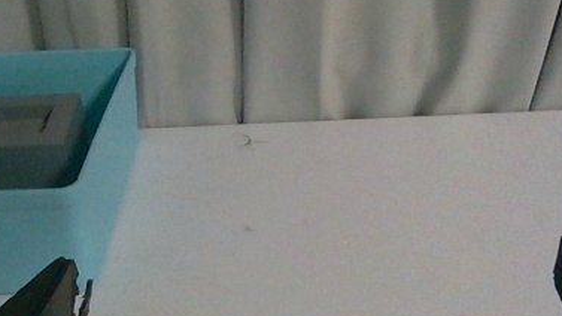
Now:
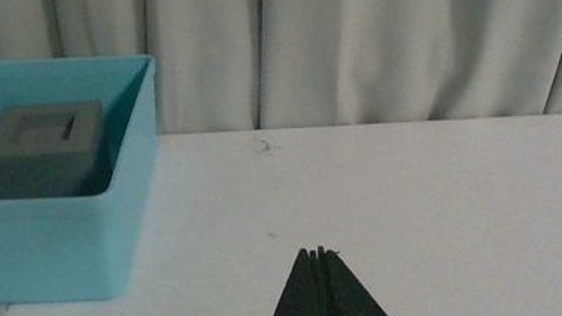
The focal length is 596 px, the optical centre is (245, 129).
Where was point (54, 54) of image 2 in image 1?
[35, 47]
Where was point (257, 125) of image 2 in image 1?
[240, 120]
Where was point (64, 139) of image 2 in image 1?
[41, 131]
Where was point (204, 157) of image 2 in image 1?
[186, 151]
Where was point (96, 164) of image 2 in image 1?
[72, 157]
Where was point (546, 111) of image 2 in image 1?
[532, 107]
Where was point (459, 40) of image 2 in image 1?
[444, 36]
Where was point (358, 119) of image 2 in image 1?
[342, 115]
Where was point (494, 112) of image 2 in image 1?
[479, 108]
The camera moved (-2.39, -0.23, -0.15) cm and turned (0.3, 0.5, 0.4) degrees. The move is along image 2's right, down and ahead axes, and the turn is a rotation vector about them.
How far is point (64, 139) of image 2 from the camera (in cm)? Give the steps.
Match in image 1: (41, 131)
Lens distortion: small
Without the rotation = (41, 131) rotated by (-0.3, -0.5, -0.4) degrees = (35, 136)
Disparity in x = 35 − 64 = -29 px
Pixels from centre = 35 − 245 = -210 px
Depth = (focal length × move right − pixels from centre × move ahead) ÷ disparity = (596 × (-2.39) − (-210) × (-0.15)) ÷ (-29) = (-1424.44 − 31.5) ÷ (-29) = -1455.94 ÷ (-29) = 50.2 cm
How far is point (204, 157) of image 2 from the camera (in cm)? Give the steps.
Match in image 1: (186, 151)
Lens distortion: small
Without the rotation = (186, 151) rotated by (-0.3, -0.5, -0.4) degrees = (181, 155)
Disparity in x = 181 − 204 = -23 px
Pixels from centre = 181 − 245 = -64 px
Depth = (focal length × move right − pixels from centre × move ahead) ÷ disparity = (596 × (-2.39) − (-64) × (-0.15)) ÷ (-23) = (-1424.44 − 9.6) ÷ (-23) = -1434.04 ÷ (-23) = 62.3 cm
